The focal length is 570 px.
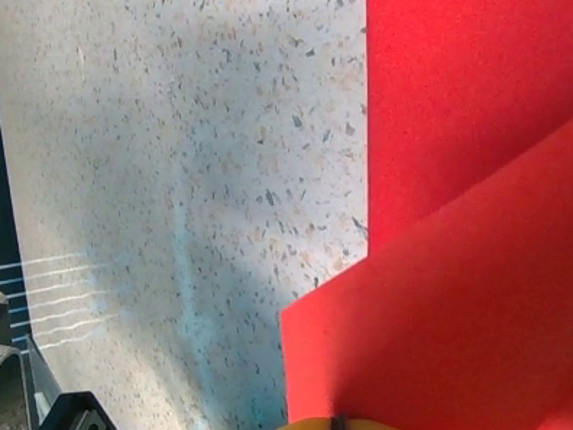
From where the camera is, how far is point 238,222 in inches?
7.23

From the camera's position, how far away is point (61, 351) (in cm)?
51.4

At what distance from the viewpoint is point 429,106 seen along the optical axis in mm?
105

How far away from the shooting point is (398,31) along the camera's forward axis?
10.9 cm

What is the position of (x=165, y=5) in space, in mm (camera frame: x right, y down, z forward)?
(-42, -74, 205)

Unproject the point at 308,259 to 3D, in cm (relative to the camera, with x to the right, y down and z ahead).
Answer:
(0.6, 1.2, 15.1)

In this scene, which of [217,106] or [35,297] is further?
[35,297]

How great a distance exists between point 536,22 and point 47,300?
0.525 m

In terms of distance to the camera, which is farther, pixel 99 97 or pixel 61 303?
pixel 61 303

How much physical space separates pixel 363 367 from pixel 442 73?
5.4 cm

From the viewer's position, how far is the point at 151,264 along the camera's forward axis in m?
0.262

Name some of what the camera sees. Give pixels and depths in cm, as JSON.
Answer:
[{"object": "paper sheet", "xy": [560, 173], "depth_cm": 7.3}, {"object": "tabletop", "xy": [184, 100], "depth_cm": 20.5}]

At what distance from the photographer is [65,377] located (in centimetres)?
51.5

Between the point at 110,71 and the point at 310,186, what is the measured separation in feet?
0.530

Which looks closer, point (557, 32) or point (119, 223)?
point (557, 32)

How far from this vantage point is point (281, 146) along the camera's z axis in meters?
0.155

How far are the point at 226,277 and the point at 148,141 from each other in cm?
7.8

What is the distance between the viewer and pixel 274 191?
162 millimetres
